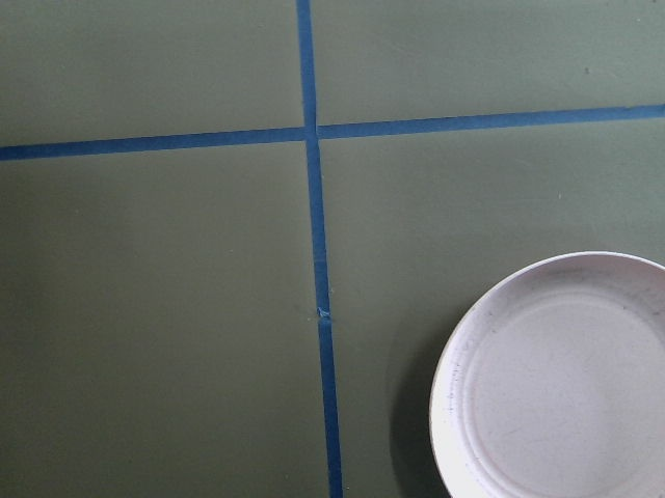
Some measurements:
the spot at pixel 602,419 range from camera (centimeters) ... 35
the spot at pixel 29,210 → the spot at pixel 240,72 length (centimeters) ... 18
the spot at pixel 459,304 z-depth (centimeters) ... 36
distance camera to the spot at pixel 301,85 (centimeters) ... 35
the spot at pixel 240,72 camera depth (centimeters) ... 35
